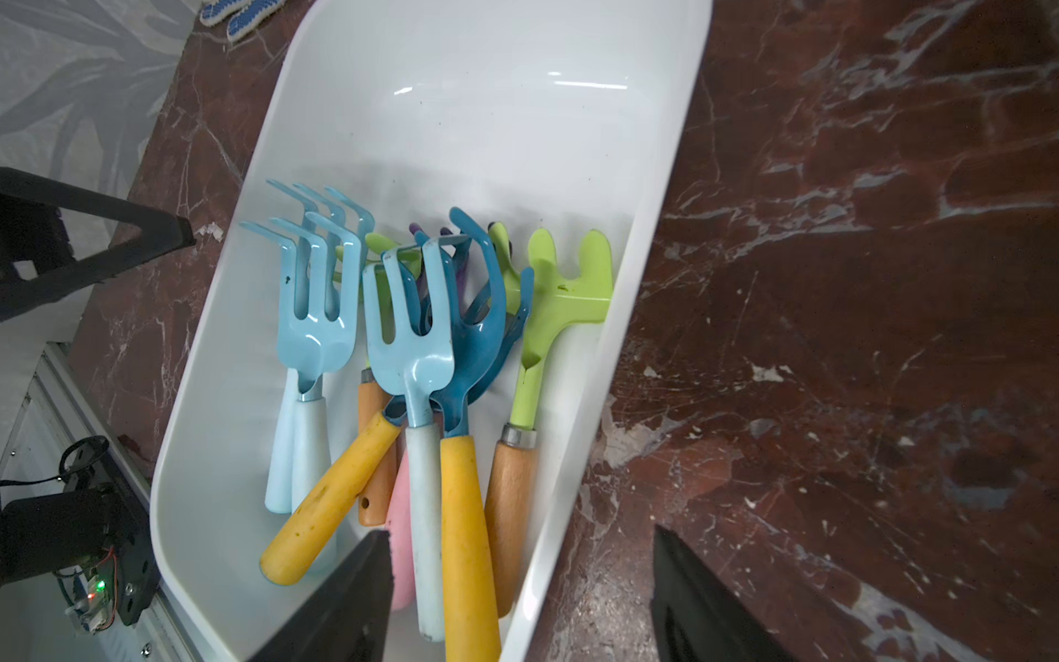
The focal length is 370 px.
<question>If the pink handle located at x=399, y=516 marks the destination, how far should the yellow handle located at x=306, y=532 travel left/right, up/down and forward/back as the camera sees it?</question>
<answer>4.4 centimetres to the right; 0.1 centimetres up; 1.4 centimetres forward</answer>
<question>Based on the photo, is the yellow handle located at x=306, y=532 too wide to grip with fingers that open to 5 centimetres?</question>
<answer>no</answer>
